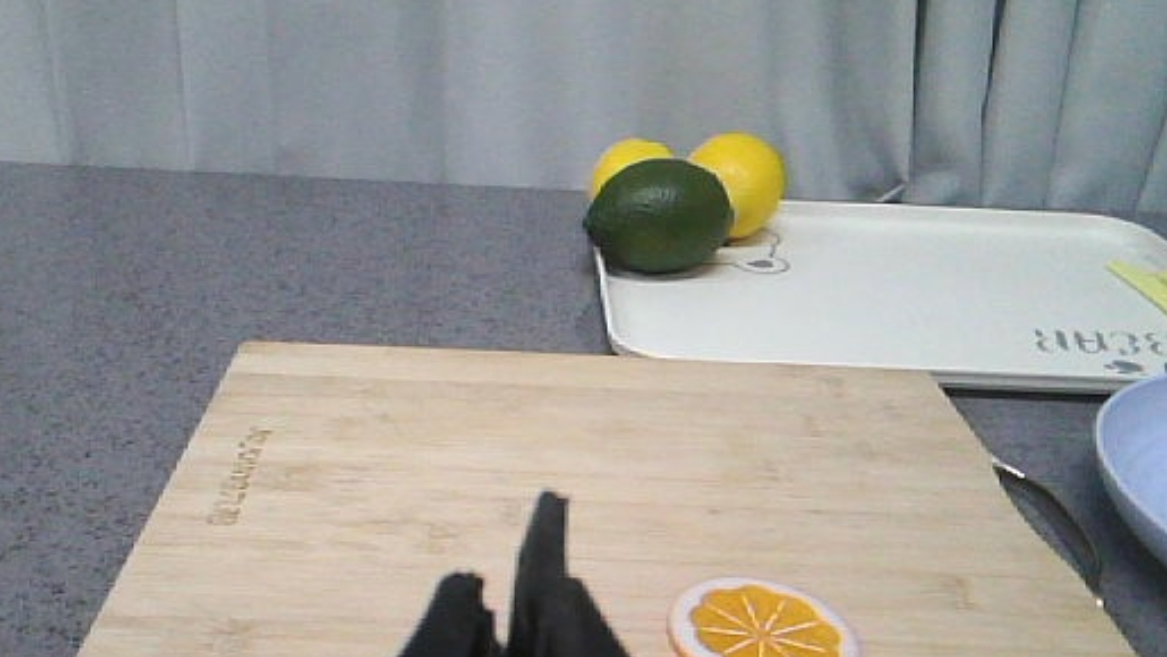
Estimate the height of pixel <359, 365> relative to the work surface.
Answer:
Around 0.017 m
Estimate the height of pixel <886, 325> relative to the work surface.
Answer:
Around 0.000 m
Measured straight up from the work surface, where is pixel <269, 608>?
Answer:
Around 0.016 m
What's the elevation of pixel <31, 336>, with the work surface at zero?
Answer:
Around 0.000 m
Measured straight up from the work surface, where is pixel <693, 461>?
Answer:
Around 0.016 m
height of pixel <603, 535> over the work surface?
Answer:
Around 0.016 m
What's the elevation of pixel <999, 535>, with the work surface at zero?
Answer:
Around 0.016 m
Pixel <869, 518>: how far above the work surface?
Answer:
Around 0.016 m
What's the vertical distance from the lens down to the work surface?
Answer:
Around 0.243 m
